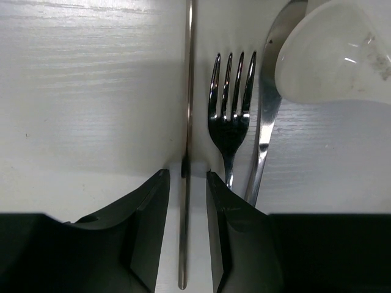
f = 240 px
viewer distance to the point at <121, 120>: 5in
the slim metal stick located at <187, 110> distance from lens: 5in
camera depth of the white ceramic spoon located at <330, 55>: 4in
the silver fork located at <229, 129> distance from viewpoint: 5in
